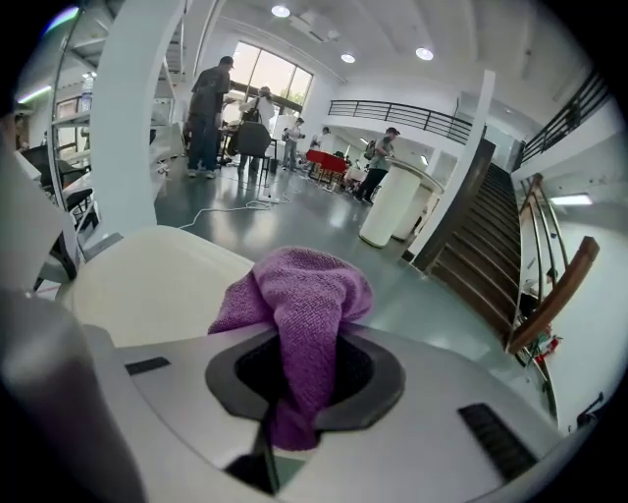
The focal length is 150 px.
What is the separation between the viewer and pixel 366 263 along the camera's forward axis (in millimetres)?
1036

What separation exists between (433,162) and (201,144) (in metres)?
5.63

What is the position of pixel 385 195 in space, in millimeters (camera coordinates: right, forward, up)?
(621, 1141, 436)

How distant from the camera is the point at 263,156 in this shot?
5.637ft

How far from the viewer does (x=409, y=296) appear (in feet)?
2.80

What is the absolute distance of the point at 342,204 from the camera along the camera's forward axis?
237.2 cm

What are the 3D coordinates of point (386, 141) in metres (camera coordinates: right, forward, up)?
(1.361, 2.203, 1.929)

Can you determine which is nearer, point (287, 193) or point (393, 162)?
point (393, 162)

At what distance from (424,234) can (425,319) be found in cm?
78.6

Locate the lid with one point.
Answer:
(147, 286)

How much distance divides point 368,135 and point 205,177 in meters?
6.18

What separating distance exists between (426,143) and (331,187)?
3.57 m

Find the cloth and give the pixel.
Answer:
(300, 294)

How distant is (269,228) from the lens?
1.06m

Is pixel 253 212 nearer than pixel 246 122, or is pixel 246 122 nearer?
pixel 253 212

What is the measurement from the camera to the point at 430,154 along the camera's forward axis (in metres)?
3.80

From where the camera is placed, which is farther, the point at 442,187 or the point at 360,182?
the point at 360,182

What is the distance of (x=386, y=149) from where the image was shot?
223.2 centimetres

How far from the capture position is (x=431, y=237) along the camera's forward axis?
109.0cm
